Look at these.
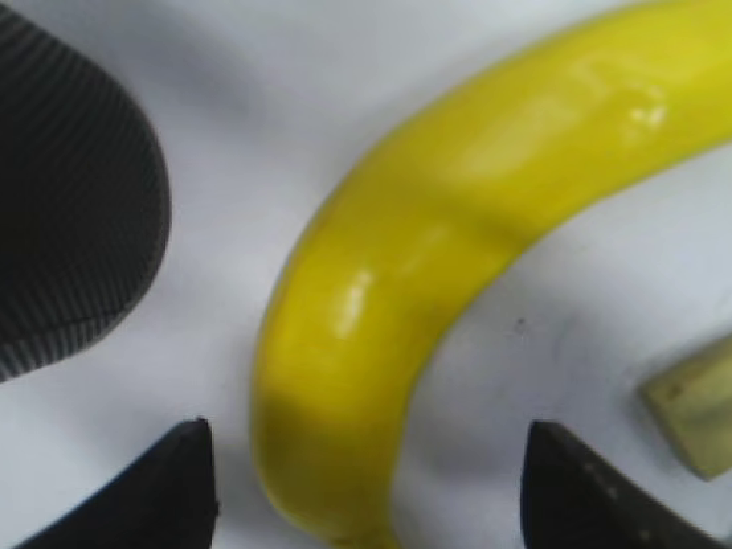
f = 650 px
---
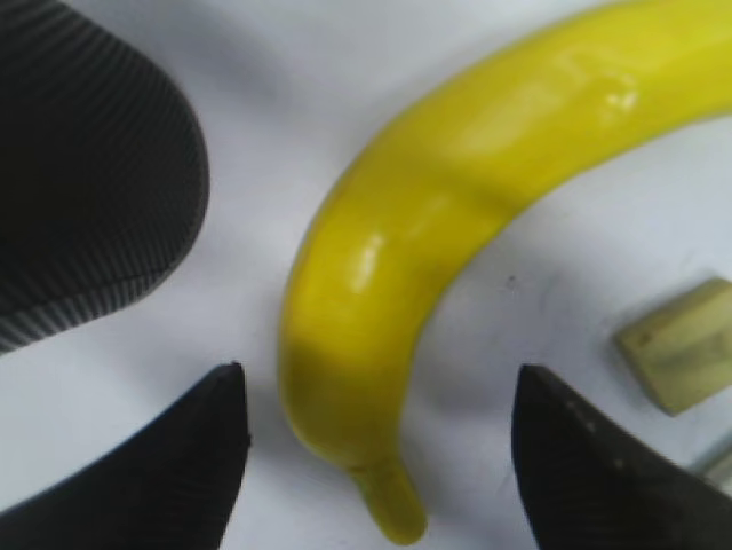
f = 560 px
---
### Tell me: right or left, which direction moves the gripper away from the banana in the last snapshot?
Left

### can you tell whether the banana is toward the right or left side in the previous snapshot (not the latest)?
Right

